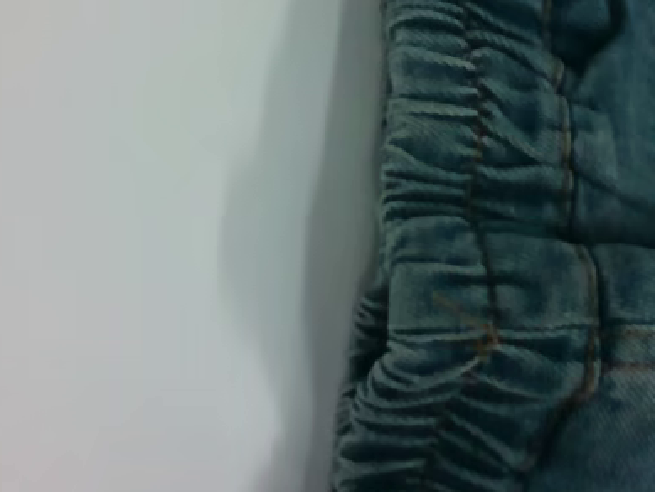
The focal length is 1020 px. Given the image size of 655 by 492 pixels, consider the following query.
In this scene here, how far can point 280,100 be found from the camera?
0.712ft

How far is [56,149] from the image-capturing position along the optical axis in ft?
0.632

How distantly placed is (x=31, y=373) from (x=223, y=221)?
48 mm

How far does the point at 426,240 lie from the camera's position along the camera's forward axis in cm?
21.3

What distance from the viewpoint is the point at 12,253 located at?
0.187 metres

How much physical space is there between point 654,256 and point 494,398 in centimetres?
5.0

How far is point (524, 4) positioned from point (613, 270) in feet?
0.206

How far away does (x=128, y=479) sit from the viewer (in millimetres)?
196

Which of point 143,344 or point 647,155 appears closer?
point 143,344

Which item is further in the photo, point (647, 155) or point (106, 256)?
point (647, 155)

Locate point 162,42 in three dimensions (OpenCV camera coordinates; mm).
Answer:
(-33, -41, 204)

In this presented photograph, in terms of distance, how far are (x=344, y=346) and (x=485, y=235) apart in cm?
3.8

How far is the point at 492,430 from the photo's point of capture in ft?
0.708

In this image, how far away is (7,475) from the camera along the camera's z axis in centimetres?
18.5

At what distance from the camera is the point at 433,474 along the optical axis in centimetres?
21.3

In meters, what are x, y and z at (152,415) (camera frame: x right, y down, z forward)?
(-0.034, 0.032, 0.198)

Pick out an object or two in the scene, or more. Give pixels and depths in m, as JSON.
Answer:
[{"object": "waist", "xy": [460, 208], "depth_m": 0.221}]
